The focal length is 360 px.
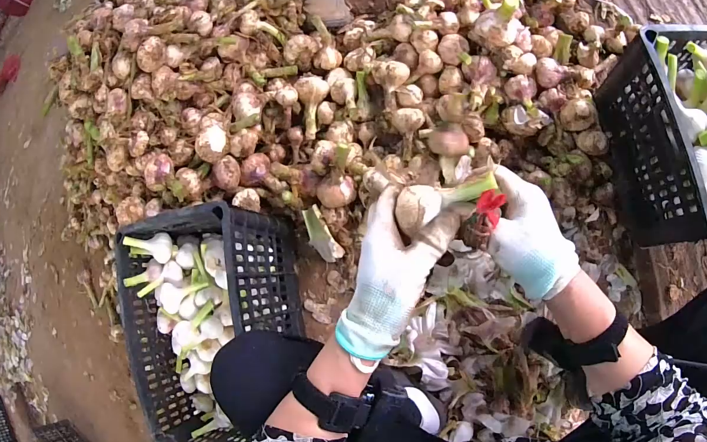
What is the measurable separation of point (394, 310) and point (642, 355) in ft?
0.721

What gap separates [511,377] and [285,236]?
0.492m

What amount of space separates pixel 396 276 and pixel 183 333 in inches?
18.37

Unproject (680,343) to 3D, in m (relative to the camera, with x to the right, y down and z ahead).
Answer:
(0.395, 0.158, 0.291)

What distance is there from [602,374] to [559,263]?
0.374ft

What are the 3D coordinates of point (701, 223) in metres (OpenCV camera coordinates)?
(0.409, 0.002, 0.282)

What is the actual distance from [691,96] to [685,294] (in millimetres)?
351

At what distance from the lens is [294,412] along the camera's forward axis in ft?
0.910

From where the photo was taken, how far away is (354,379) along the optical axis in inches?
10.83

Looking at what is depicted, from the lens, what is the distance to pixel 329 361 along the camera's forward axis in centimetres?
27.5

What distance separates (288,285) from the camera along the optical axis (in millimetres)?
684

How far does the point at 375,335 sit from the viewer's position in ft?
0.896

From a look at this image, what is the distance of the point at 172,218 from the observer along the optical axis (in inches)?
22.17

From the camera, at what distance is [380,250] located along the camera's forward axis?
286 millimetres

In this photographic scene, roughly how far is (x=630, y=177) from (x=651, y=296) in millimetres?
222

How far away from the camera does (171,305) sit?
0.586 m

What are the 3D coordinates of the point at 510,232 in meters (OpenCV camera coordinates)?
(0.118, 0.008, 0.257)

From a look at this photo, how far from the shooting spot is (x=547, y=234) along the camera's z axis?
25.4 centimetres
